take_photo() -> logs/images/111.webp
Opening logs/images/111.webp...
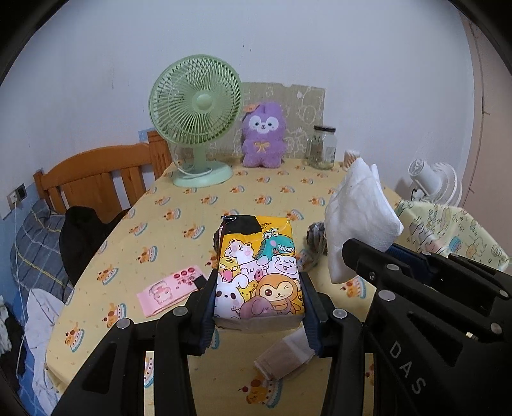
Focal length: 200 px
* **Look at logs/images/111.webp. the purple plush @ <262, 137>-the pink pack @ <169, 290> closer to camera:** pink pack
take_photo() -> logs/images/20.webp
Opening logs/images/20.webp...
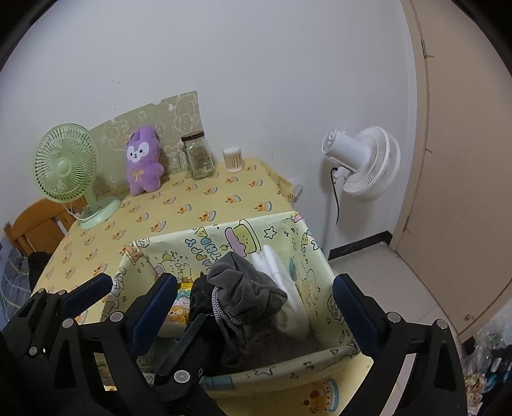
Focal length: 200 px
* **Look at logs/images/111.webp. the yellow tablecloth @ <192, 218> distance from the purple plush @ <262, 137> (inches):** 13.4
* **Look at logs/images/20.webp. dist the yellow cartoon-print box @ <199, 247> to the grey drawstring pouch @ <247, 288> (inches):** 4.0
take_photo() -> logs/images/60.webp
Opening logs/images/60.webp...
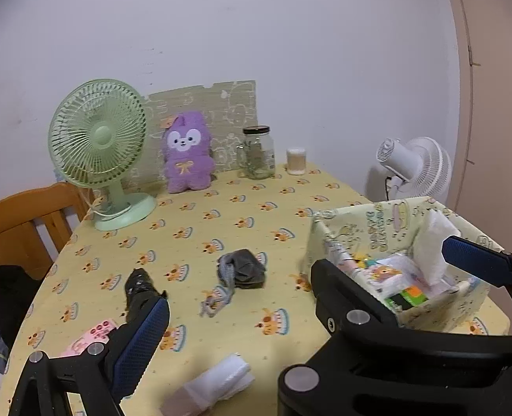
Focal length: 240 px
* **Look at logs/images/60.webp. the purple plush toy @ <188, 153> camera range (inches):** 23.5
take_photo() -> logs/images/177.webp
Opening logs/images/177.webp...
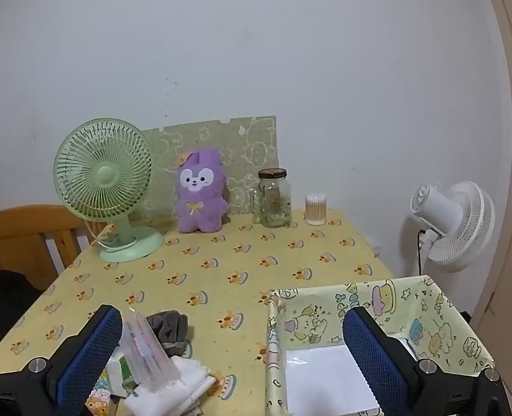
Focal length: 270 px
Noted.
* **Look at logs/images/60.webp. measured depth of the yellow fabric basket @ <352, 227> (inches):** 10.5
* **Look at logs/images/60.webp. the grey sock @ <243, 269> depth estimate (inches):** 10.6
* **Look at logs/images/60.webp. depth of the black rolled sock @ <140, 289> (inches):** 10.3
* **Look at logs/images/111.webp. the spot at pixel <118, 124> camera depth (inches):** 21.3
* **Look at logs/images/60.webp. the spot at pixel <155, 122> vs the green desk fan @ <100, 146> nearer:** green desk fan @ <100, 146>
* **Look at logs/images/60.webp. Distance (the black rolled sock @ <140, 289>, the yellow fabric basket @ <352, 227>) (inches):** 10.6
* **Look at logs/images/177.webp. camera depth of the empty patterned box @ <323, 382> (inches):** 9.4
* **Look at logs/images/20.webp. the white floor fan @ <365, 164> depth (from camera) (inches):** 22.3
